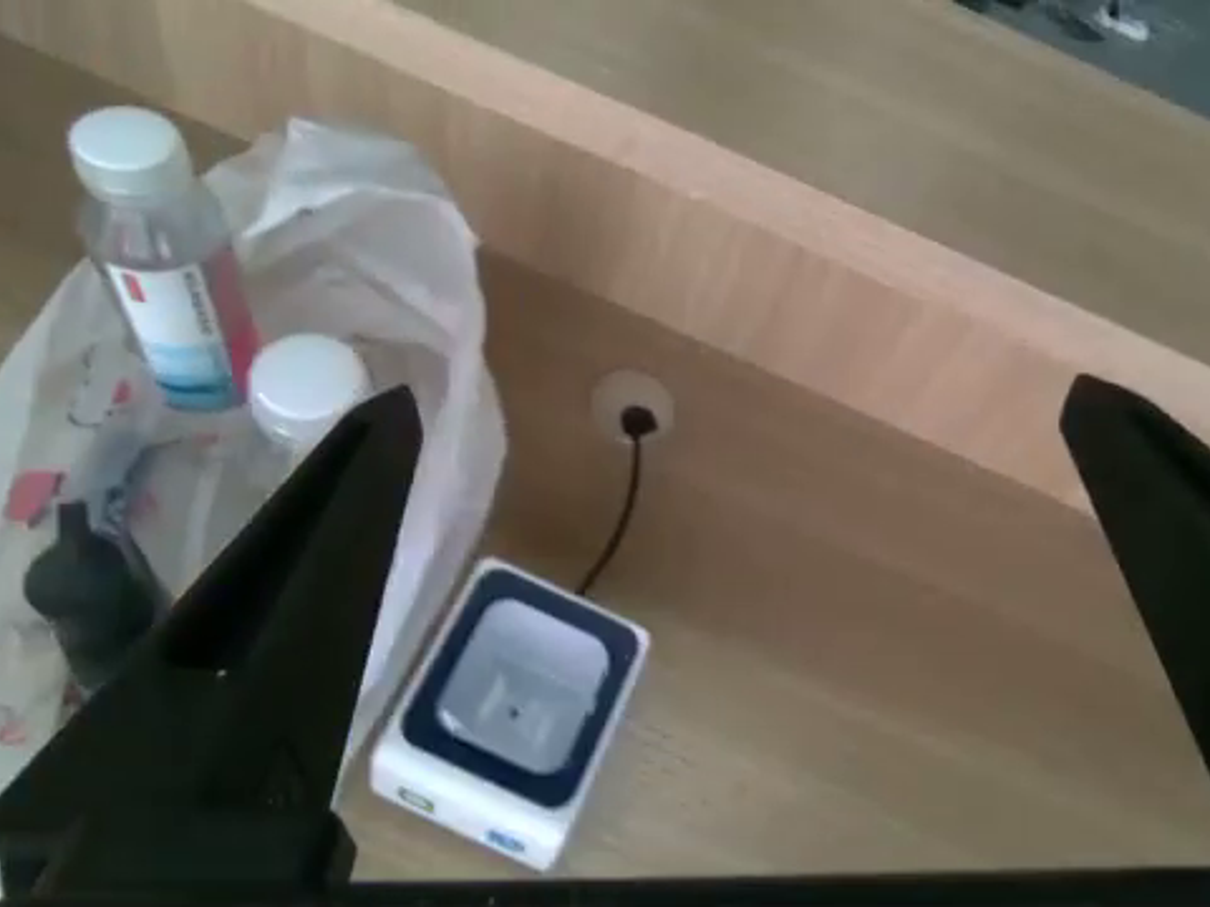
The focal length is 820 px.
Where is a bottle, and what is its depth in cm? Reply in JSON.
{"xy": [157, 238], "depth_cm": 35.5}
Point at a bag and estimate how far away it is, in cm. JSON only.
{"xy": [349, 192], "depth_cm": 40.3}
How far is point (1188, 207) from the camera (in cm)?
40.7
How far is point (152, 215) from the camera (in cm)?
34.9
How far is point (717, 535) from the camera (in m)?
0.515
